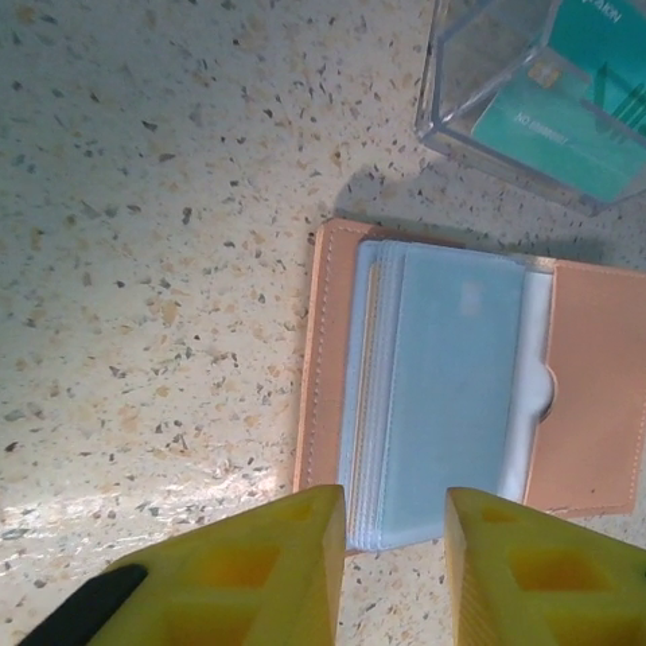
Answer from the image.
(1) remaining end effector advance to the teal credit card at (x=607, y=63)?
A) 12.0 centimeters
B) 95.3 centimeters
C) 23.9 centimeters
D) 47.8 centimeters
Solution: A)
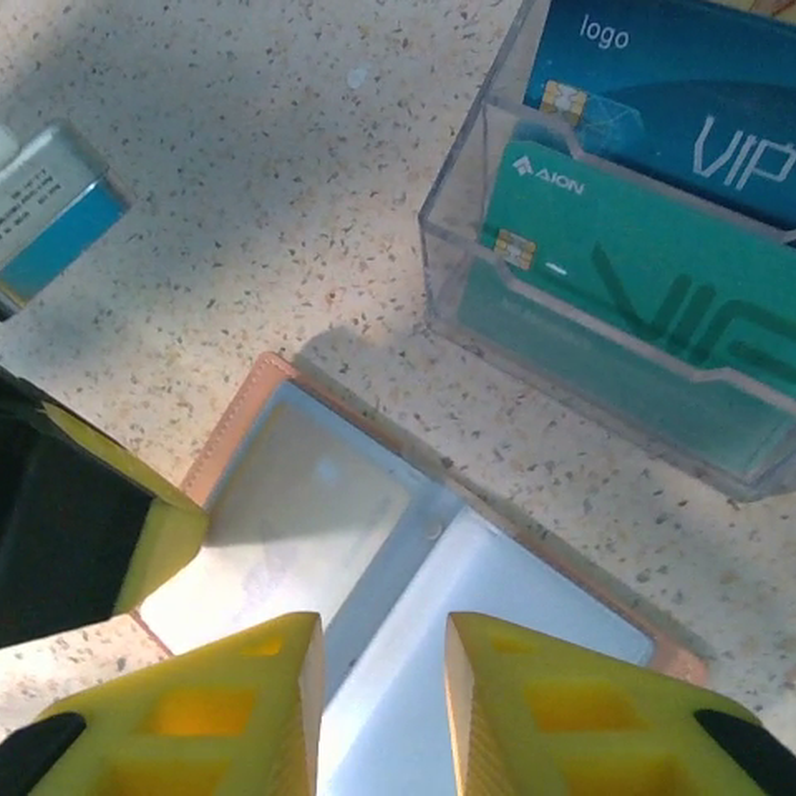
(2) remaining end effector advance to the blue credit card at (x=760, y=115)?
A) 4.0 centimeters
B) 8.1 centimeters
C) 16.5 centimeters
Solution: B)
